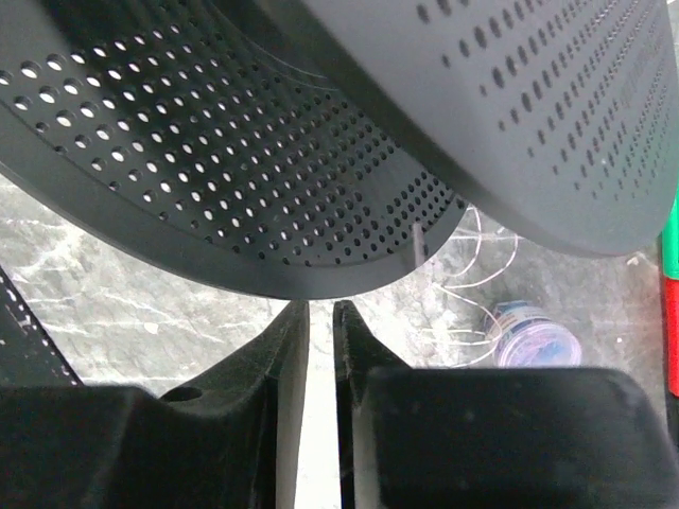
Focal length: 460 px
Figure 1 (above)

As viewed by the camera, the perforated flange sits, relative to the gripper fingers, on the left.
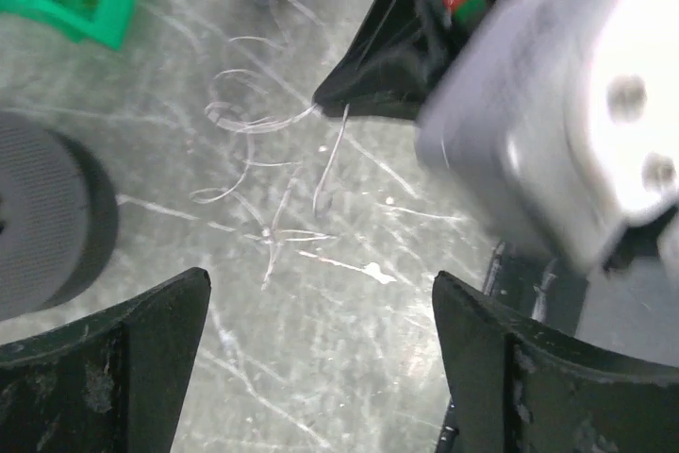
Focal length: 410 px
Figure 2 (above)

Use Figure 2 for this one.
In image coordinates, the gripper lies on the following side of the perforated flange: right.
